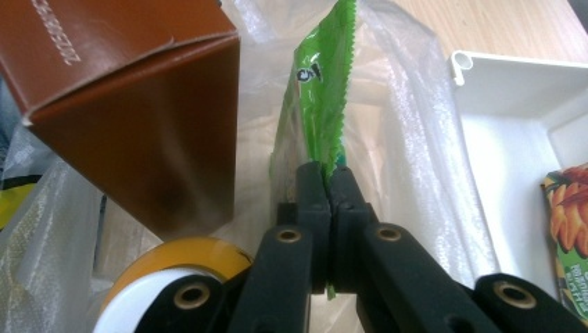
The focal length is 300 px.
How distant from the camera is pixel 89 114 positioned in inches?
2.46

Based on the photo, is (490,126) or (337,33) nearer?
(337,33)

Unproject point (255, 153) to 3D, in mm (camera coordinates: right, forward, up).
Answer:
(-34, 266, 12)

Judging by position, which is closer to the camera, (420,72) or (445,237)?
(445,237)

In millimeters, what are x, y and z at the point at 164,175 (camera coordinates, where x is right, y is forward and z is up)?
(-45, 105, -3)

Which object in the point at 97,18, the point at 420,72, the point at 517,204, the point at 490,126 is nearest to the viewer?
the point at 97,18

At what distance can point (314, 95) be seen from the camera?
0.125 metres

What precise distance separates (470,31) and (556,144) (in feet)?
0.569

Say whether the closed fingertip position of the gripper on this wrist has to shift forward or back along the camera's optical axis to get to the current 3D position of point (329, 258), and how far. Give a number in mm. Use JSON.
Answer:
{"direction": "back", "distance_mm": 30}

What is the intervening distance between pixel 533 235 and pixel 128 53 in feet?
1.163

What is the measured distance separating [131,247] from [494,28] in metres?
0.491

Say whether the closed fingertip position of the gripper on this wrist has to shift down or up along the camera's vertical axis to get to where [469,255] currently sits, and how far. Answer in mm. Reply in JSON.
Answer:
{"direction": "down", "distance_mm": 34}

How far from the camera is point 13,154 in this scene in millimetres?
181

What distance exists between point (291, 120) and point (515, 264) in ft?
0.853

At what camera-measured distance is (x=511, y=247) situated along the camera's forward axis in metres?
0.275

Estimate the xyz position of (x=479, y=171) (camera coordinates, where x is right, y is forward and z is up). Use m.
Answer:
(0.186, 0.301, -0.004)

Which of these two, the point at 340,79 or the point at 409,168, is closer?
the point at 340,79

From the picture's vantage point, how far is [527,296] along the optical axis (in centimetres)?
5.4

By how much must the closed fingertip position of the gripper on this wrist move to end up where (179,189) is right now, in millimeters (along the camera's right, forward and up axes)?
(-56, 10, -3)

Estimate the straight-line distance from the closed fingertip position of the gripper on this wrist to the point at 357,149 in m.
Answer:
0.182

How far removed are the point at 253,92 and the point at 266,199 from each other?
0.099 meters

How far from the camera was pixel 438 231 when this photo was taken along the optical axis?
0.450 feet

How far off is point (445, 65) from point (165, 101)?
162 mm

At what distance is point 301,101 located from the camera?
0.423 feet

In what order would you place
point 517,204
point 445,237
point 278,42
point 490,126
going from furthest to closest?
point 490,126 → point 517,204 → point 278,42 → point 445,237

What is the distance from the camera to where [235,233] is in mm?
236

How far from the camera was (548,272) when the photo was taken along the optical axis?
0.892 ft
